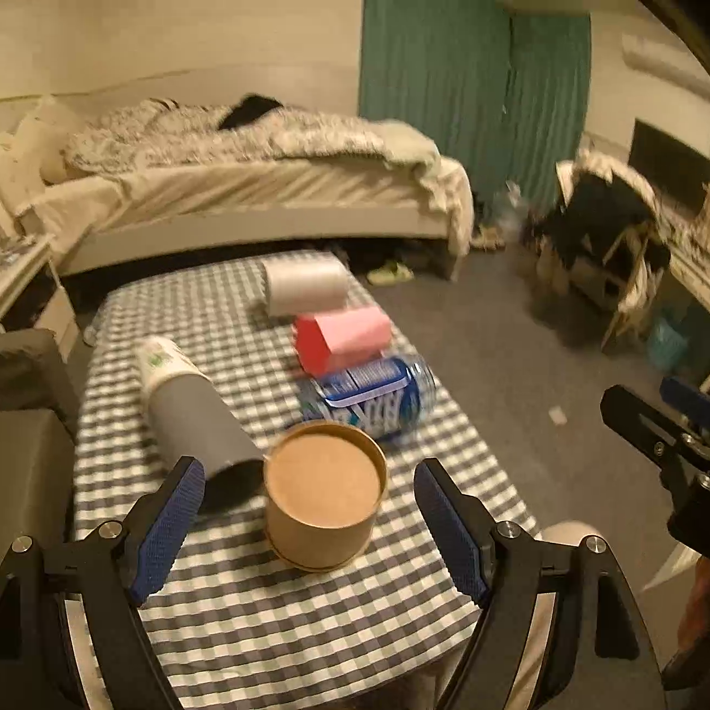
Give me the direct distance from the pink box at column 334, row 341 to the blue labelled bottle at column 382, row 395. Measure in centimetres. Best guess: 8.2 cm.
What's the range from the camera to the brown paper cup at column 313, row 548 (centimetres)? Close to 19.2 cm.
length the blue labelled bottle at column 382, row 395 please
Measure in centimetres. Around 11.9 cm, longest side.
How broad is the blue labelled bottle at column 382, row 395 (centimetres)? Approximately 6.3 cm.
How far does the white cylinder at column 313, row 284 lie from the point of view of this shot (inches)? It's about 15.8 in away.
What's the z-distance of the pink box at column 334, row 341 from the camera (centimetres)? Looks like 32.1 cm.
